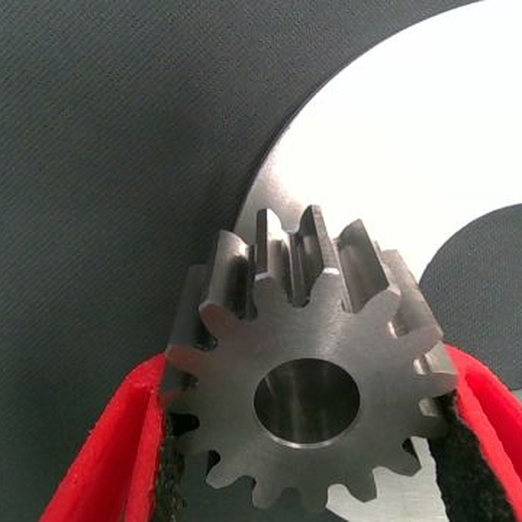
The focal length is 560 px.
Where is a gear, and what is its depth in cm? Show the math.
Position in the image: (286, 416)
Edges: (175, 325), (432, 397)
Apparent size = sqrt((432 - 175)**2 + (397 - 325)**2) = 267 px
Real size ~ 3.7 cm
Distance = focal length * real size / apparent size = 560 * 3.7 / 267 = 7.8 cm
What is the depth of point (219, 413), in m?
0.079
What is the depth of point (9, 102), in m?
0.124
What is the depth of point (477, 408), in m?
0.076
